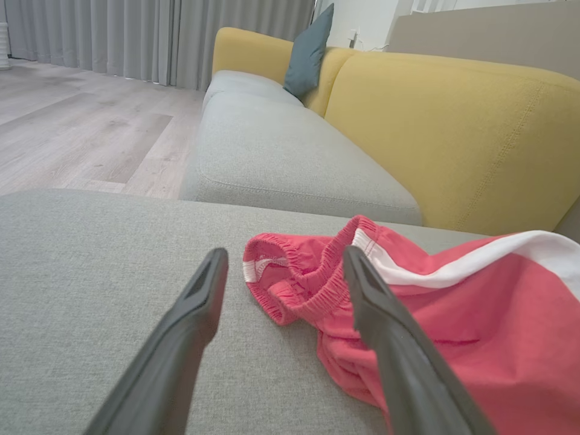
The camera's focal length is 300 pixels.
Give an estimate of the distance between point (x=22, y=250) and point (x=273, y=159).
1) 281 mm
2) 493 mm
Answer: 2
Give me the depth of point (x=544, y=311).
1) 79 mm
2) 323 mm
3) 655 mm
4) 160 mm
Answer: 4
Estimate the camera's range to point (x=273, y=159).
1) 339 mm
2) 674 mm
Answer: 2
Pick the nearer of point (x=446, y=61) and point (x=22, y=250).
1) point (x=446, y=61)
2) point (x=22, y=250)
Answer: 2
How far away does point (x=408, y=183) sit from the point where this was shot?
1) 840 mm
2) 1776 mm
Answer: 1
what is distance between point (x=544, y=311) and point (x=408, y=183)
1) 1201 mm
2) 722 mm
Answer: 2
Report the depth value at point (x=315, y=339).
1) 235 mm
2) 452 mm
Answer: 1
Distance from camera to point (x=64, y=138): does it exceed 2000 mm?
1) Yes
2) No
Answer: 2
